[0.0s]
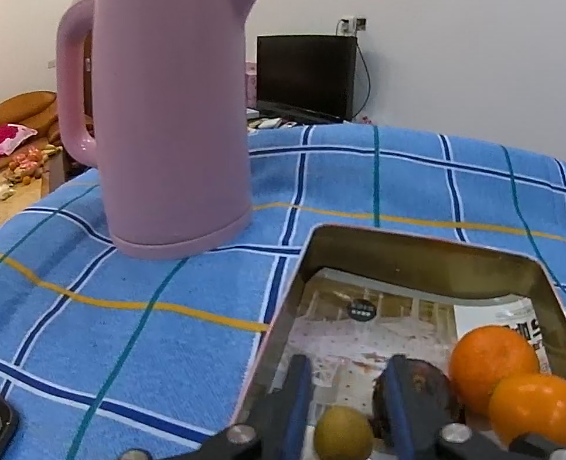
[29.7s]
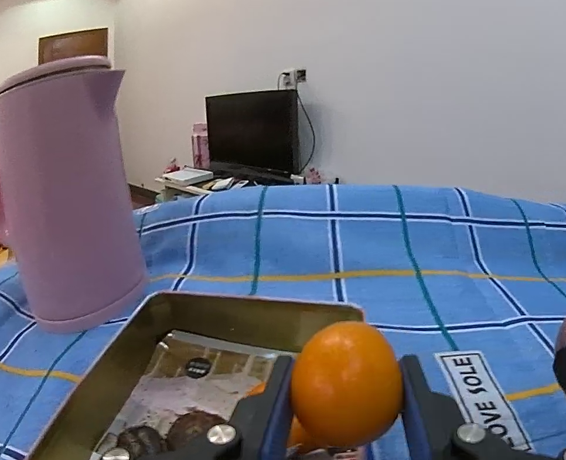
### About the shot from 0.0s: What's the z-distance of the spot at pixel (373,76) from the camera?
65.3 inches

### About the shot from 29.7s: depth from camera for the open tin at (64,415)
5.5 inches

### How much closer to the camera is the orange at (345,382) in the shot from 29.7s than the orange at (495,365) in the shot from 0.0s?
1.6 inches

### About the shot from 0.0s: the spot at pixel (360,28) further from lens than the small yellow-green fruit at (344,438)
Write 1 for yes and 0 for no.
1

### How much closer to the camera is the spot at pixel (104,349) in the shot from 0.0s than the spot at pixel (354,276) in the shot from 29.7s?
5.6 inches

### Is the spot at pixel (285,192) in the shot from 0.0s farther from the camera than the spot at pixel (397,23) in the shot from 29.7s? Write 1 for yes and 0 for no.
0

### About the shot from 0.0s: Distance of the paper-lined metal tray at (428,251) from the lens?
8.3 inches

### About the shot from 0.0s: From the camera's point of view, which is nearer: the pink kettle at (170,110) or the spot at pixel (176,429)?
the spot at pixel (176,429)

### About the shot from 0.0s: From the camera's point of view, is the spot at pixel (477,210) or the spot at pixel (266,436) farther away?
the spot at pixel (477,210)

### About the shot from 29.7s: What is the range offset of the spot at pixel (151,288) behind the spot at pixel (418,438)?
10.5 inches

